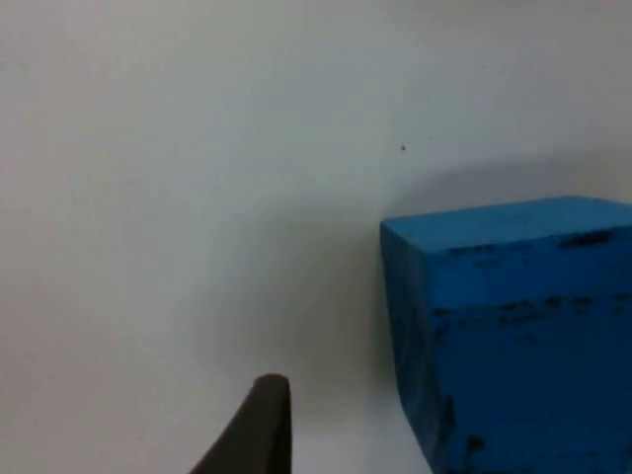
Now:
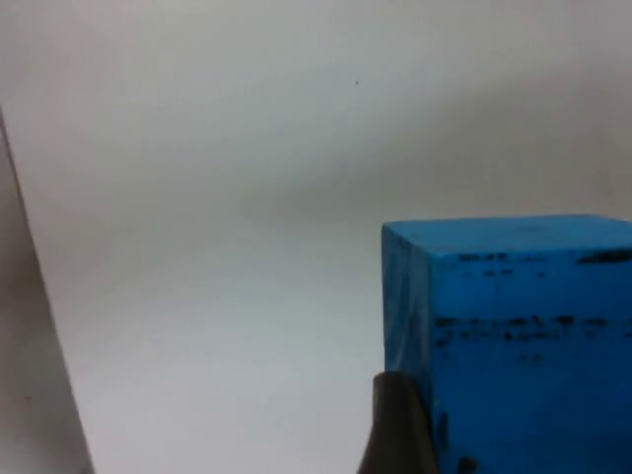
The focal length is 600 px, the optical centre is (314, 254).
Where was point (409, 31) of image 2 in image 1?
[499, 79]
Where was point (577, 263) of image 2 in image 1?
on the gripper
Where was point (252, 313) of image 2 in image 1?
out of view
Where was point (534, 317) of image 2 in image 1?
on the gripper
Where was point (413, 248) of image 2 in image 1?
on the gripper
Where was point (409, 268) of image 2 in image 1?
on the gripper
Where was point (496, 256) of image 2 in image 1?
on the gripper
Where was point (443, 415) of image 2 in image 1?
on the gripper
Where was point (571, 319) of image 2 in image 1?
on the gripper
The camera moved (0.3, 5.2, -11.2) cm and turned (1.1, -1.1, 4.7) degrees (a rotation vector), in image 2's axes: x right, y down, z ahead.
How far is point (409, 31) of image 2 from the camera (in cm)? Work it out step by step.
Same point in image 1: (499, 79)
Lens distortion: small
With the camera's turn undone = (499, 79) rotated by (-1.1, 1.1, -4.7) degrees = (496, 75)
Parallax in x = 496 - 409 = 87 px
Pixels from centre = 496 - 314 = 182 px
Depth = (focal length * move right - pixels from centre * move ahead) / parallax = (600 * 0.3 - 182 * (-11.2)) / 87 = (180 - (-2038.4)) / 87 = 2218.4 / 87 = 25.5 cm
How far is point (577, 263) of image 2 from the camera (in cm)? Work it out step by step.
Same point in image 1: it moves with the camera, so can't triangulate
Estimated depth ~ 9.5 cm
